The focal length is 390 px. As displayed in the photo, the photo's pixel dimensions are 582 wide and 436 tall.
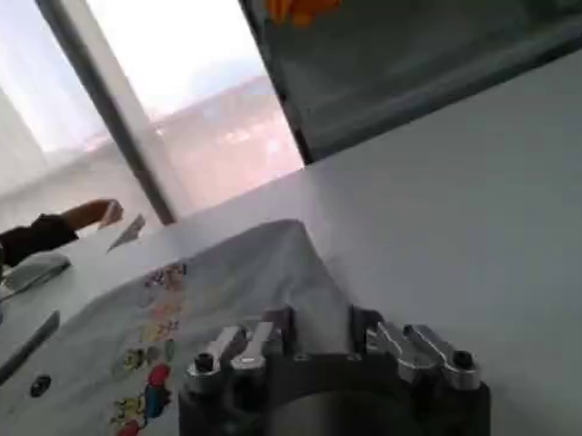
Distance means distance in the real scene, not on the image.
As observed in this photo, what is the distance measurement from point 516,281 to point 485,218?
0.075 meters

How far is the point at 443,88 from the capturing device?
104.8 cm

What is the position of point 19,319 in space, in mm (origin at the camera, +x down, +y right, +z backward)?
(129, -344, -496)

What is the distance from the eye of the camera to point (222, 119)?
5.376 ft

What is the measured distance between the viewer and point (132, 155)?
1.693 meters

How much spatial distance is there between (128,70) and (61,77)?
0.910 feet

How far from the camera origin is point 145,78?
1.593m

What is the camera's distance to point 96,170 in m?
1.730

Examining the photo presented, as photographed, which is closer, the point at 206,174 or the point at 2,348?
the point at 2,348

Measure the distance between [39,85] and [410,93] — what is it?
57.53 inches

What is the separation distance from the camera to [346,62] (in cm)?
138.0

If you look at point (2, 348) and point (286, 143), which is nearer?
point (2, 348)

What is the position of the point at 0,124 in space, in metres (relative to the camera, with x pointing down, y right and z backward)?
(-0.389, -1.215, -1.648)

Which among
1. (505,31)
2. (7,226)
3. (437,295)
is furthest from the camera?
(7,226)

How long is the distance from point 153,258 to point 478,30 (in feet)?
4.607

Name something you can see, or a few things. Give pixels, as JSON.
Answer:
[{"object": "shirt", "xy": [213, 284]}]

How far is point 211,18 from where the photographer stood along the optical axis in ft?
4.925

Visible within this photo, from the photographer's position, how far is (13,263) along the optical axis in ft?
4.784
